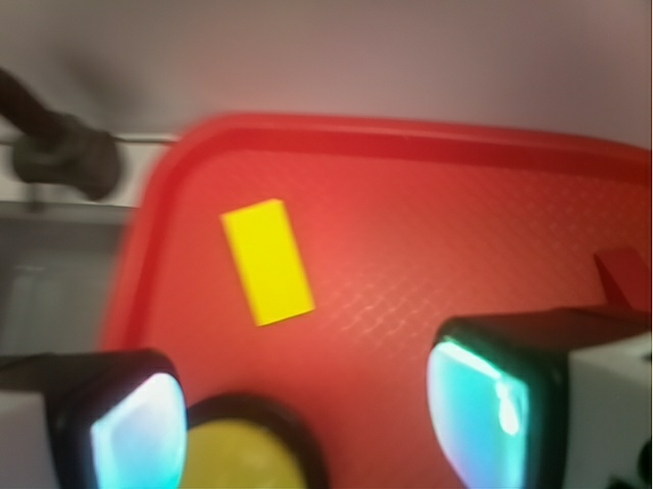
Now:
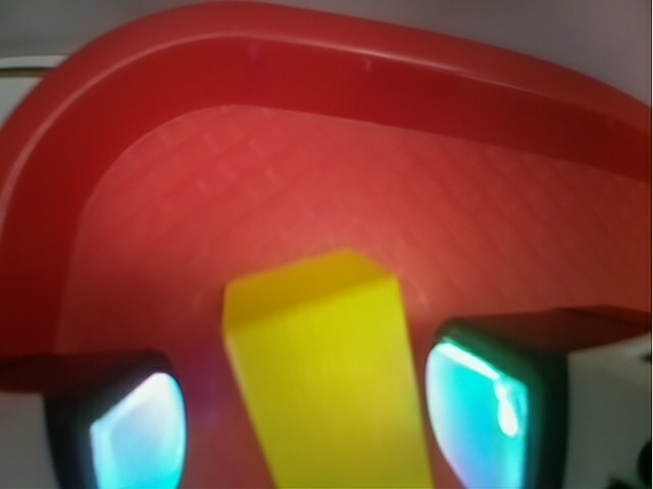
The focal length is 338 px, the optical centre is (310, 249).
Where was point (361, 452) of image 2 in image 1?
[274, 264]
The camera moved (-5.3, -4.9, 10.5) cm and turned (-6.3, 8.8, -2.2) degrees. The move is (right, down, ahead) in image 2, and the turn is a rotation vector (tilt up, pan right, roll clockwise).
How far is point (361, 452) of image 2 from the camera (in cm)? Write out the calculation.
In image 1: (274, 264)
Lens distortion: too large to triangulate
Depth ≈ 5.9 cm
